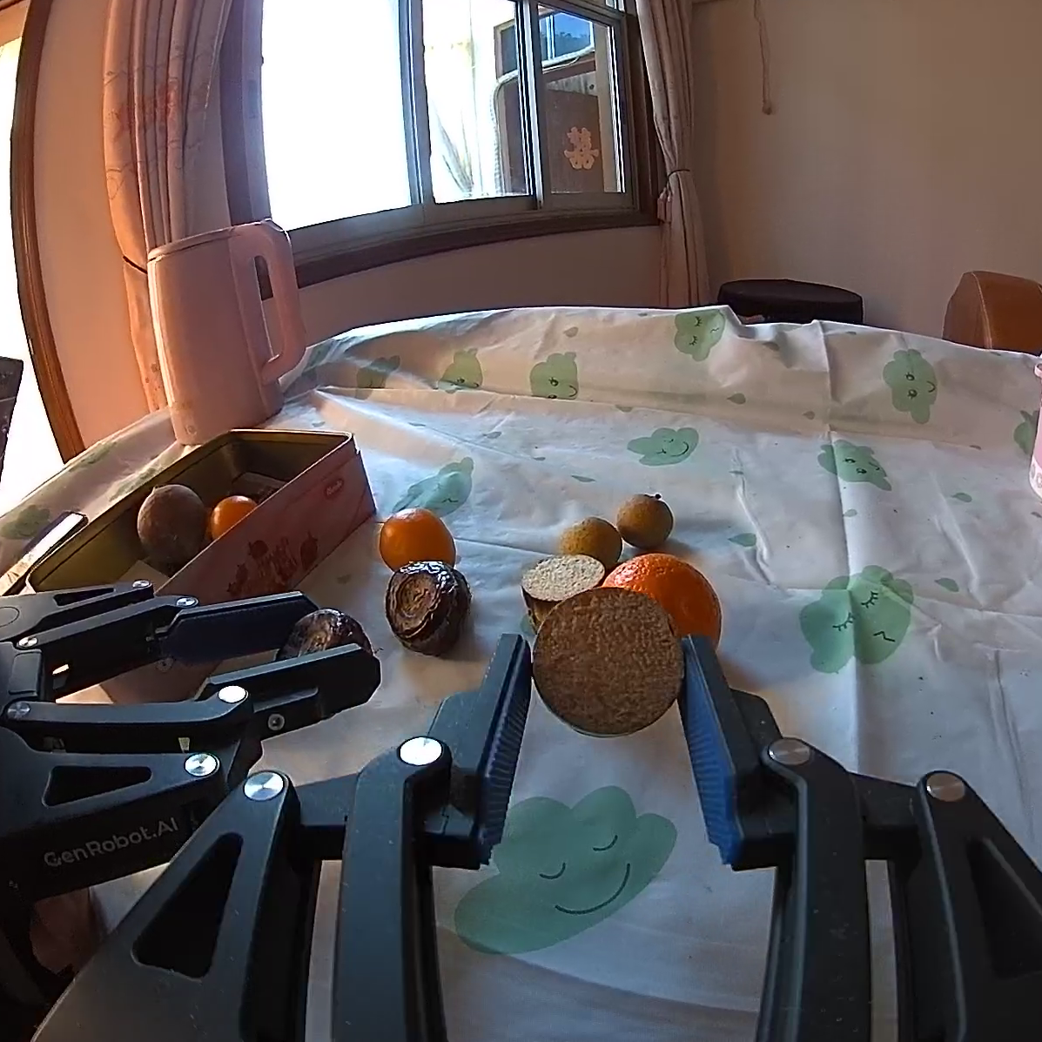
> Find the distance between the dark stool at <783, 301> and the camera. [m] Return JSON.
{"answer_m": 1.807}
> Which of these two is further from the camera: the pink kettle at <223, 372>, the orange at <682, 592>? Return JSON.
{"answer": "pink kettle"}
> Looking at the brown fruit at <643, 521>, how wide is it (m)? Return JSON.
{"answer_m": 0.026}
> At what distance from the camera does the brown fruit at <643, 521> appear (m)? Return JSON.
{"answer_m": 0.244}
